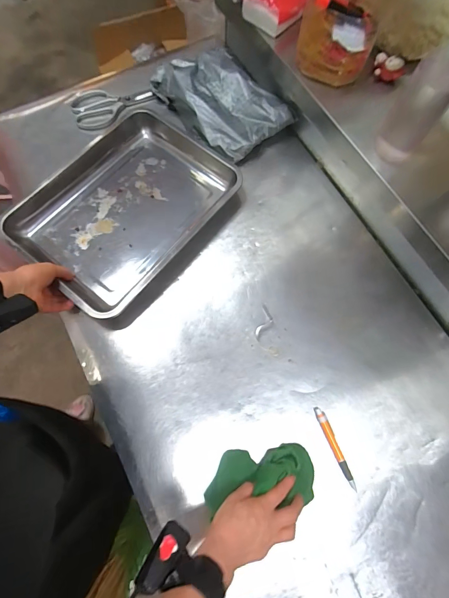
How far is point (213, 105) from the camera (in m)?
0.636
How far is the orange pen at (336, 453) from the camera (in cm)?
51.1
